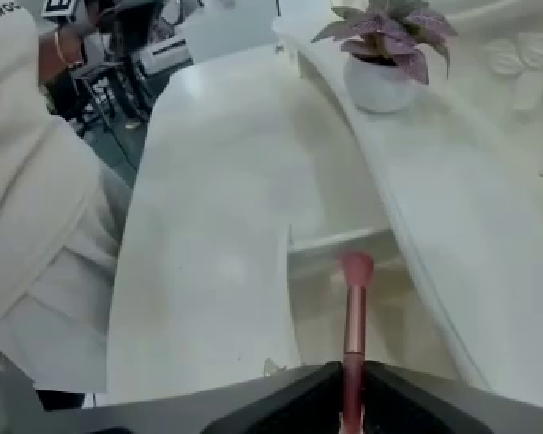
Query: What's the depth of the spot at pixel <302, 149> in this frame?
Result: 30.1 centimetres.
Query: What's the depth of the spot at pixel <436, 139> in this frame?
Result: 14.3 centimetres.
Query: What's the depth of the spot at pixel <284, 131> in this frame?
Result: 33.1 centimetres.
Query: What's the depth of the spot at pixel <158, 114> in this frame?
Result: 47.4 centimetres.
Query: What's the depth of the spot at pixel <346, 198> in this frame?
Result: 23.9 centimetres.
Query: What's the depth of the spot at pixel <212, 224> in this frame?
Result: 26.7 centimetres.
